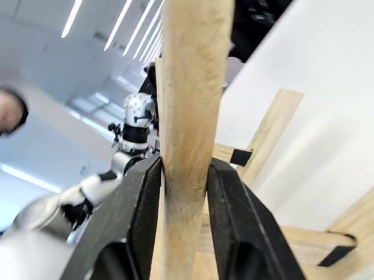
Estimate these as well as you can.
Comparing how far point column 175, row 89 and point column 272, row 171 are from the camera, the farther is point column 272, row 171.
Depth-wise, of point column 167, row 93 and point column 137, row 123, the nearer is point column 167, row 93.
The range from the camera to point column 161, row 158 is 9 cm.
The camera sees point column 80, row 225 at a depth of 36 cm.
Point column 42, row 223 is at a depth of 31 cm.
